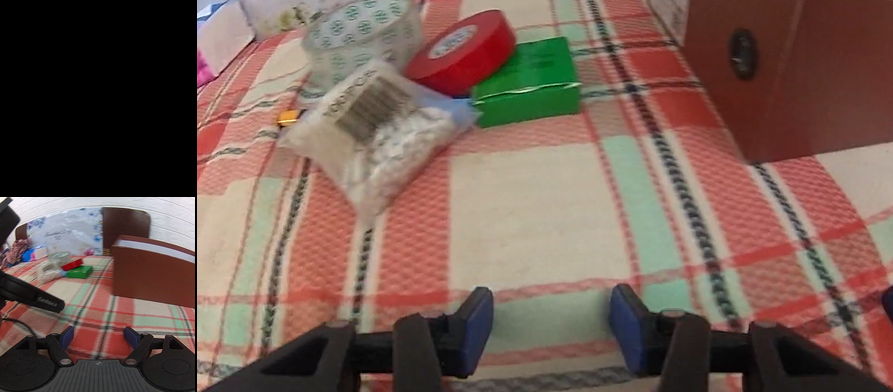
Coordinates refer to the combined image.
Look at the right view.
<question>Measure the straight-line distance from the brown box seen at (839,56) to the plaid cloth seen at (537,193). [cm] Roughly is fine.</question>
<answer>~15 centimetres</answer>
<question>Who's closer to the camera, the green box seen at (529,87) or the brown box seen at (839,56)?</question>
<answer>the brown box</answer>
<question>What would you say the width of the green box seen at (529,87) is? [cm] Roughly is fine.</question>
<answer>~6 centimetres</answer>
